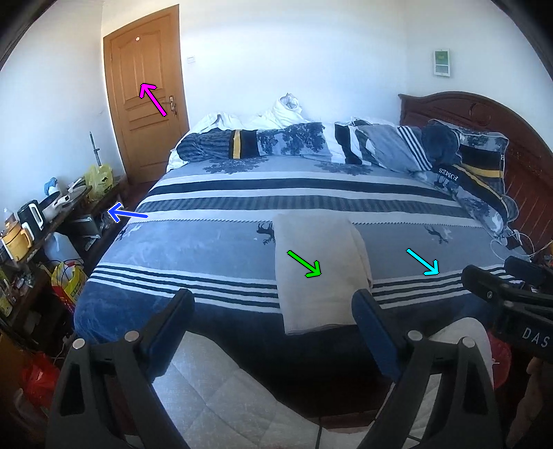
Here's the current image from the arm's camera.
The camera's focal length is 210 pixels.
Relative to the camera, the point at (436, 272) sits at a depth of 19.0 inches.
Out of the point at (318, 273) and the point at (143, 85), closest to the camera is the point at (318, 273).
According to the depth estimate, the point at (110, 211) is 55.1 inches from the camera.
